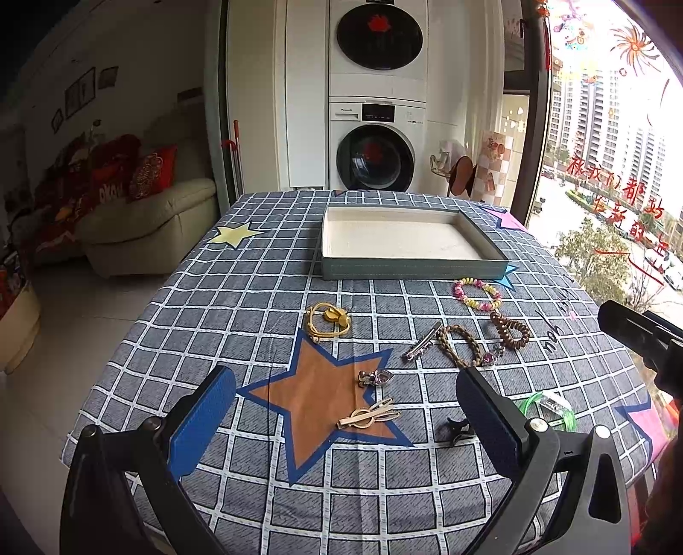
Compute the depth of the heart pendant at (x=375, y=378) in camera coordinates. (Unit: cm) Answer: 23.6cm.
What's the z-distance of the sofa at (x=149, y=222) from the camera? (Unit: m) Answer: 0.962m.
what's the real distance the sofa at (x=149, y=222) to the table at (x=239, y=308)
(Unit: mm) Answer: 1074mm.
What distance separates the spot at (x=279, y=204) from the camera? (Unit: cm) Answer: 62.3cm.
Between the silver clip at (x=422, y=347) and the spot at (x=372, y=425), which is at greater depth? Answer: The silver clip at (x=422, y=347).
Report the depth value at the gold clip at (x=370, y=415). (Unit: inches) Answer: 8.2in.
